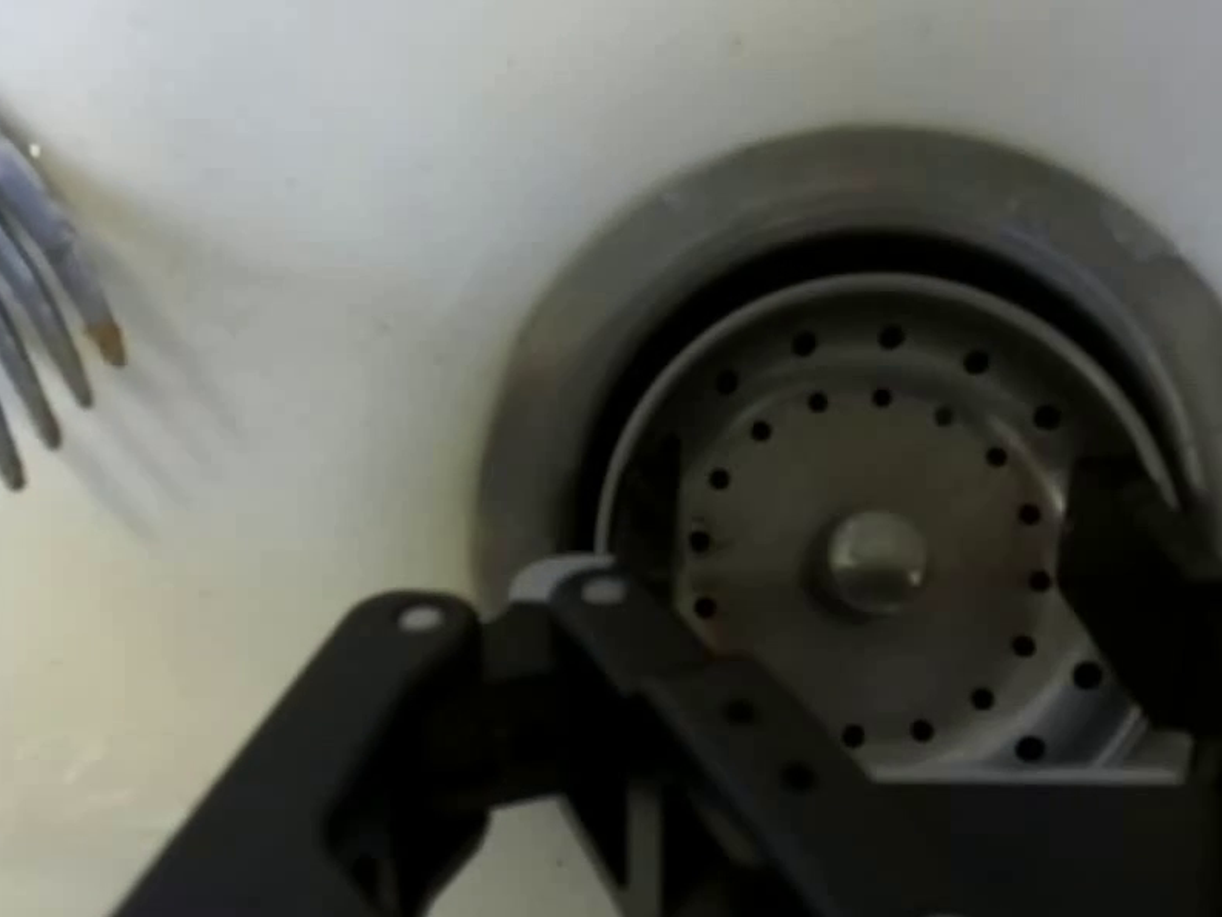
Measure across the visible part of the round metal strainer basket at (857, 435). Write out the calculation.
Physical size ≈ 7.0 cm
Edge pixels: (691, 342), (1093, 646)
Apparent size = √((1093 - 691)² + (646 - 342)²) = 504 px
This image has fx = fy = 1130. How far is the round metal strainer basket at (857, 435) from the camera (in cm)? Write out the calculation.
Distance from the camera = focal length × physical size / apparent size = 1130 × 7.0 / 504 = 15.7 cm
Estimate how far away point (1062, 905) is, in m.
0.082
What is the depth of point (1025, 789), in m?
0.095
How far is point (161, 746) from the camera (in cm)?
15.4
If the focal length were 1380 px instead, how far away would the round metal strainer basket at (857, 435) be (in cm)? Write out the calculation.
Distance from the camera = focal length × physical size / apparent size = 1380 × 7.0 / 504 = 19.2 cm
